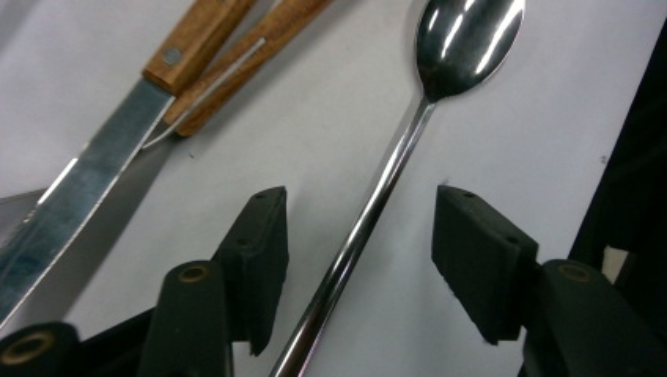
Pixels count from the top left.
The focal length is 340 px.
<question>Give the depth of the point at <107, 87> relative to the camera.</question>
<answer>11.8 cm</answer>
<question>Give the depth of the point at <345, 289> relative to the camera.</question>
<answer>12.1 cm</answer>
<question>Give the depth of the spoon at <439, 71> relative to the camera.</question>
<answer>12.4 cm</answer>
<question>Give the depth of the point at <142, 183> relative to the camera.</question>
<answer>11.7 cm</answer>
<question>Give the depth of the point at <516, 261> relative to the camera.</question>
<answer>6.8 cm</answer>
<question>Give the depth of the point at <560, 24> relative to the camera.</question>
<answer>13.8 cm</answer>
